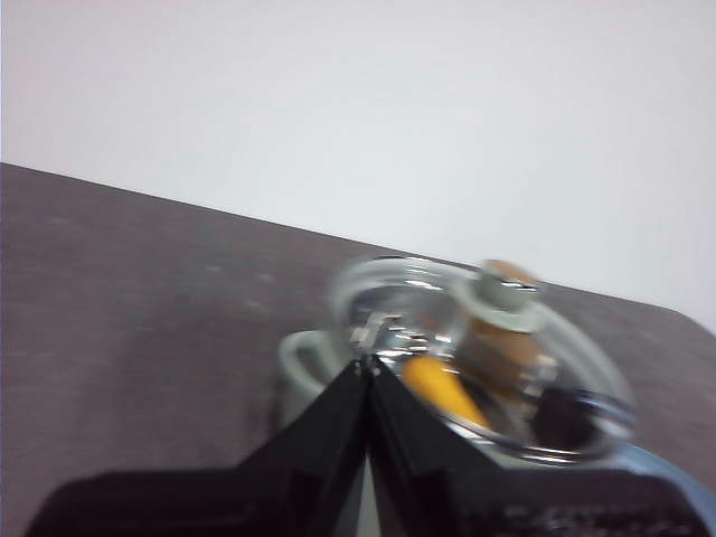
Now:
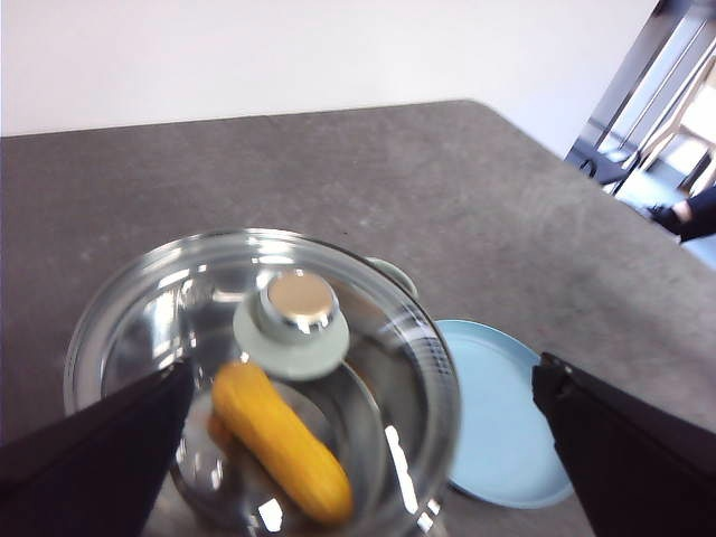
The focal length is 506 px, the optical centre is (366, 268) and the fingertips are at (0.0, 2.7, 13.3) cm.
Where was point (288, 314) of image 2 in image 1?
[506, 277]
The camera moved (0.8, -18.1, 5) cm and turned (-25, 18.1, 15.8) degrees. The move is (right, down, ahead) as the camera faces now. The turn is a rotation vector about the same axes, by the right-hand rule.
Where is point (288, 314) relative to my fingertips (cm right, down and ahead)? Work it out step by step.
Same point in image 1: (506, 277)
Lens distortion: small
Corrected for the turn = (506, 277) rotated by (25, -18.1, -15.8) degrees = (312, 28)
Parallax in y = 28 - 314 = -286 px
Pixels from centre = 28 - 268 = -240 px
Depth = (focal length × move down - pixels from centre × move ahead) / parallax = (506 × (-18.1) - (-240) × 5) / (-286) = (-9158.6 - (-1200)) / (-286) = -7958.6 / (-286) = 27.8 cm
Right of the camera = (x - centre x) × depth / focal length = (288 - 366) × 27.8 / 506 = -4.3 cm
Down from the camera = (y - centre y) × depth / focal length = (314 - 268) × 27.8 / 506 = 2.5 cm
Offset = (right, down, depth) - fingertips = (-4.3, 2.5, 27.8) - (0.0, 2.7, 13.3) = (-4.3, -0.2, 14.5) cm
Between the fingers? no
